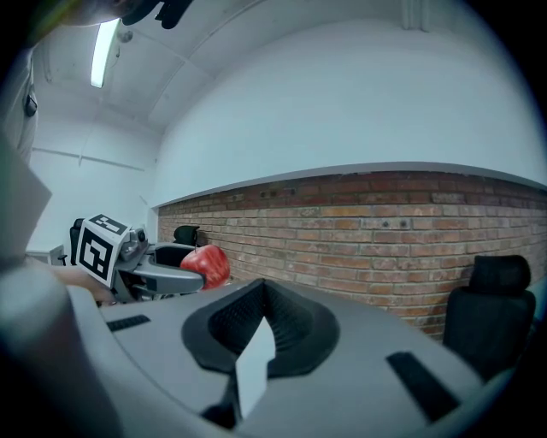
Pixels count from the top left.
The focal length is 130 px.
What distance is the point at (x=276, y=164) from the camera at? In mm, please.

About 578 mm.

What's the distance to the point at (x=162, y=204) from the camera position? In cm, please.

Maybe 138.1 cm.

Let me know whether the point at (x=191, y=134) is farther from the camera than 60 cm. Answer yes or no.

Yes

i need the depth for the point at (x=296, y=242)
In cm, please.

I'd say 65.6 cm.

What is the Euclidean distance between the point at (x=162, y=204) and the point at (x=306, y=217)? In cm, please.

Around 177.0 cm, point to point.

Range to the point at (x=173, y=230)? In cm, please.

Close to 143.3 cm.

